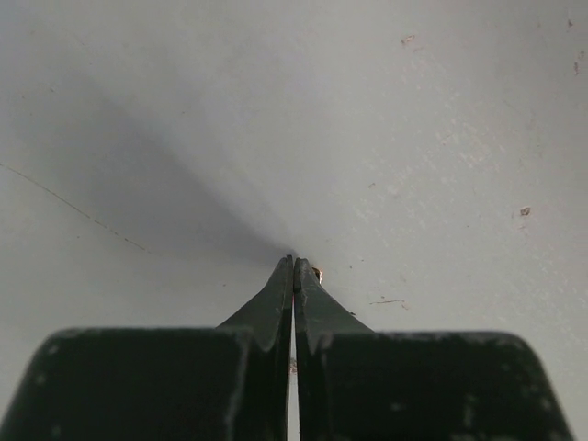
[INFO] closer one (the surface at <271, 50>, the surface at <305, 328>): The surface at <305, 328>
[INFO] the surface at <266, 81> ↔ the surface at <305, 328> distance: 9 centimeters
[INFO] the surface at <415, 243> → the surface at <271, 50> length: 10 centimeters
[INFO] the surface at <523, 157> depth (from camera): 14 centimeters
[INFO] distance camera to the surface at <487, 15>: 13 centimeters
